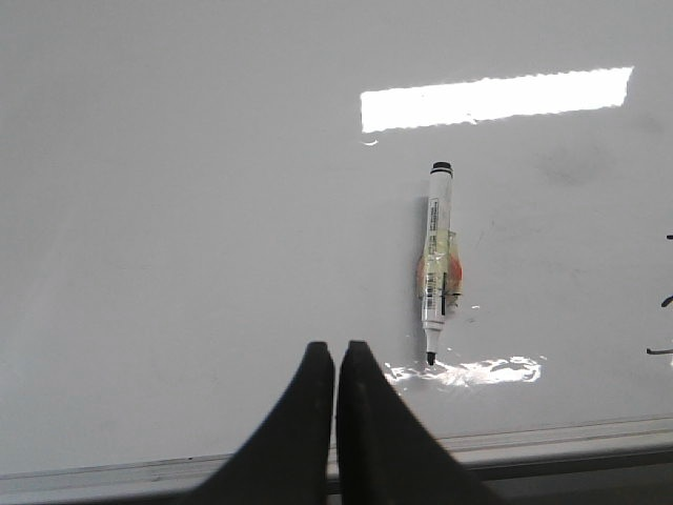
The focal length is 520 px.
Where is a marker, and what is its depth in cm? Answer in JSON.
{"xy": [435, 251], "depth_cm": 34.1}
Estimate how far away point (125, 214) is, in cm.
37.5
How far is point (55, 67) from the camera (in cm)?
41.9
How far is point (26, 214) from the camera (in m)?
0.375
